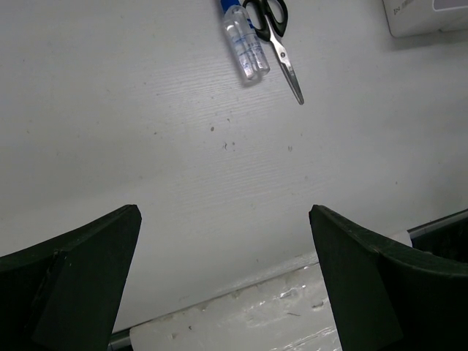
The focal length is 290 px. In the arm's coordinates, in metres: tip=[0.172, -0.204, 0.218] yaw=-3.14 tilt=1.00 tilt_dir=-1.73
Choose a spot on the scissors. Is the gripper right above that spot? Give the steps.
Scissors: at (272, 28)
Going straight down, the gripper lands at: (191, 207)
Error right in the picture: about 0.106 m
Error up in the picture: about 0.241 m
Picture right, in the arm's axes = (cos(yaw), sin(yaw)) = (cos(-3.14), sin(-3.14)) = (-1.000, -0.002)
Picture up, in the arm's axes = (-sin(yaw), cos(yaw)) = (0.002, -1.000)
Move = error right * picture right + error up * picture up = 0.106 * (-1.000, -0.002) + 0.241 * (0.002, -1.000) = (-0.106, -0.241) m
Goal = tip + move = (0.172, -0.204) + (-0.106, -0.241) = (0.066, -0.445) m
Length of the move = sqrt((-0.106)^2 + (-0.241)^2) = 0.263 m
Lined up (within 0.02 m)? 0.263 >= 0.02, so no
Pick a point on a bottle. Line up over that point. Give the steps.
Bottle: at (244, 42)
Going straight down, the gripper lands at: (191, 207)
Error right in the picture: about 0.062 m
Error up in the picture: about 0.204 m
Picture right, in the arm's axes = (cos(yaw), sin(yaw)) = (cos(-3.14), sin(-3.14)) = (-1.000, -0.002)
Picture up, in the arm's axes = (-sin(yaw), cos(yaw)) = (0.002, -1.000)
Move = error right * picture right + error up * picture up = 0.062 * (-1.000, -0.002) + 0.204 * (0.002, -1.000) = (-0.062, -0.204) m
Goal = tip + move = (0.172, -0.204) + (-0.062, -0.204) = (0.110, -0.408) m
Length of the move = sqrt((-0.062)^2 + (-0.204)^2) = 0.213 m
Lined up before moving (within 0.02 m)? 0.213 >= 0.02, so no
